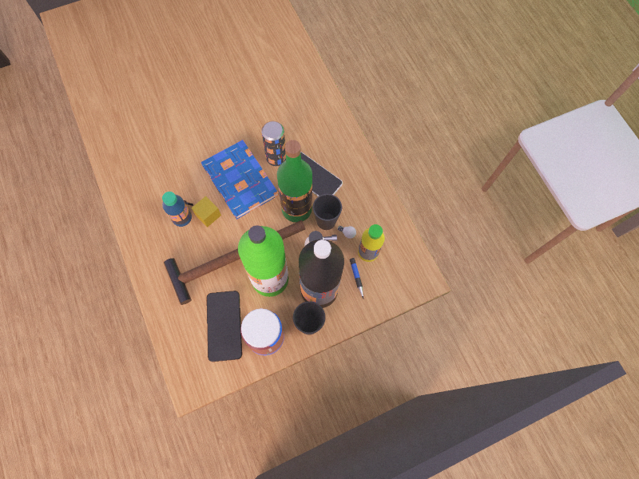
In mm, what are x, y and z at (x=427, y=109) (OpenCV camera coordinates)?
(536, -642, 2443)

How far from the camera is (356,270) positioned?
1.168 metres

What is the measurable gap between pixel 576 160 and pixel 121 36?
1.607 m

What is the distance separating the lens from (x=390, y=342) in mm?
2059

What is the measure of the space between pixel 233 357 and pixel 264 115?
25.05 inches

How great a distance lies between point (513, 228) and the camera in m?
2.239

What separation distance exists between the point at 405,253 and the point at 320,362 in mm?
973

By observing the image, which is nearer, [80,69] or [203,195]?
[203,195]

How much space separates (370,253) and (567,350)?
1379 mm

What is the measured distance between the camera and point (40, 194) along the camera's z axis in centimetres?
225.4

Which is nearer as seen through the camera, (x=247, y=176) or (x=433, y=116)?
(x=247, y=176)

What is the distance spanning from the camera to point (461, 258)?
218.7cm

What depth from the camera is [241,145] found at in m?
1.271

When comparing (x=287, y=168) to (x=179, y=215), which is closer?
(x=287, y=168)

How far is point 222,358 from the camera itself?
1099 mm

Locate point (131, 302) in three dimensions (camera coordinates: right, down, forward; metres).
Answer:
(-0.798, 0.266, 2.095)

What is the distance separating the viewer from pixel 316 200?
114.9cm
